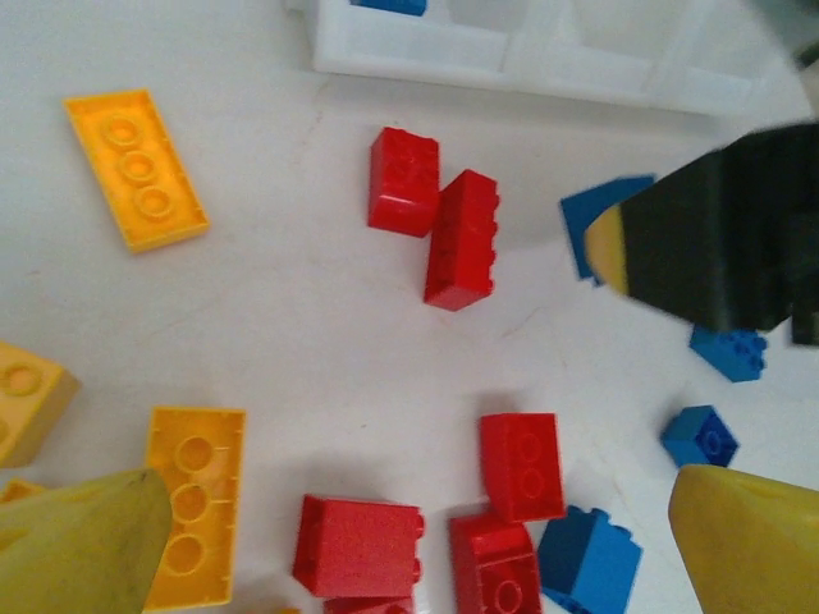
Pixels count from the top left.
### Tell me how far the end effector's fingertips are from the red lego seen at [518, 441]. In centimeters, please. Number only.
15.1

### left or right of the gripper, the square yellow brick seen at [39, 389]?
left

### What lateral offset separates the blue brick seen at [698, 438] from the gripper's fingertips (centimeters)?
right 16.4

### What distance along the pointing axis separates the jaws from the blue brick seen at [698, 438] (centimeters)? Number only.
15.9

